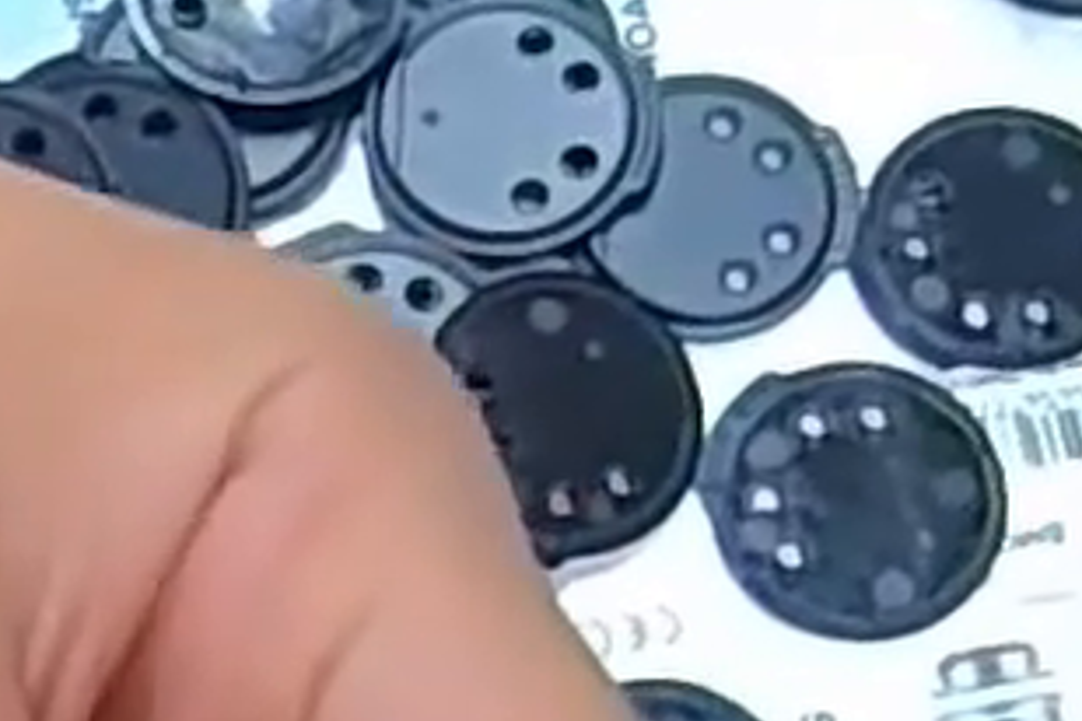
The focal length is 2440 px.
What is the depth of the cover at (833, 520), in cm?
25.1
